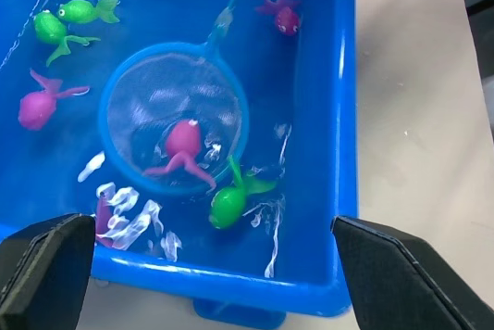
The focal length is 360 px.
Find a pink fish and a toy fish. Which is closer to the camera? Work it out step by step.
Pink fish: at (39, 105), depth ≈ 19.2 cm
Toy fish: at (78, 11), depth ≈ 22.3 cm
Comparison: 19.2 < 22.3
Closer to the camera: pink fish
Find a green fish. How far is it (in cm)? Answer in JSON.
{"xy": [51, 31], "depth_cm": 21.2}
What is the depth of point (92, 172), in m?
0.187
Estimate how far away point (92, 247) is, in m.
0.097
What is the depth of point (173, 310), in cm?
17.6
